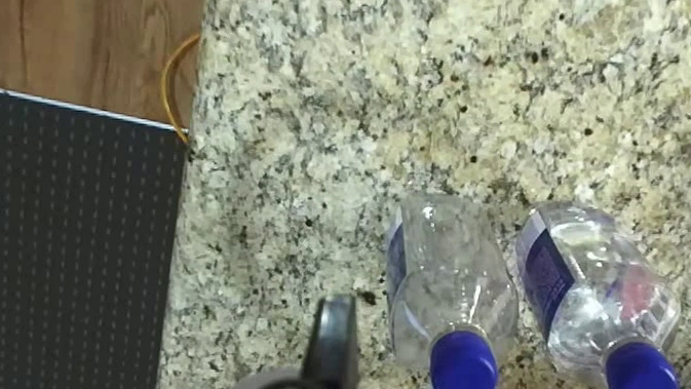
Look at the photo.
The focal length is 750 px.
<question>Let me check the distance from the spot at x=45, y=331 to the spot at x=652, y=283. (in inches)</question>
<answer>53.8</answer>
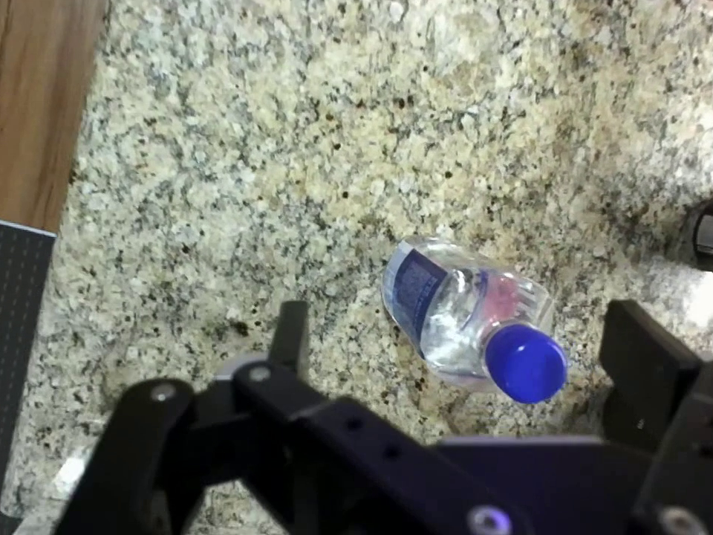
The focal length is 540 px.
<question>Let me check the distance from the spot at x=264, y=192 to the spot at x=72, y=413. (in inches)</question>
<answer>8.1</answer>
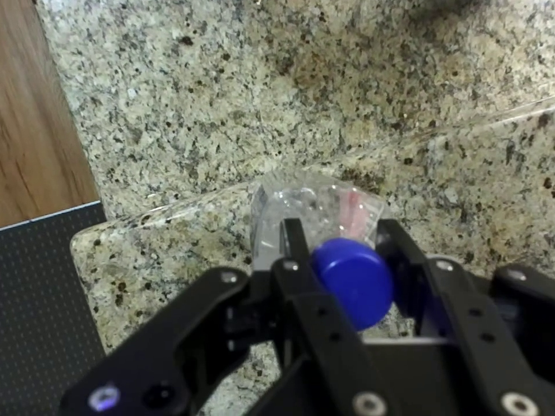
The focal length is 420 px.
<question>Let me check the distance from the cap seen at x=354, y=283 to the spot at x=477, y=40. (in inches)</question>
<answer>16.6</answer>
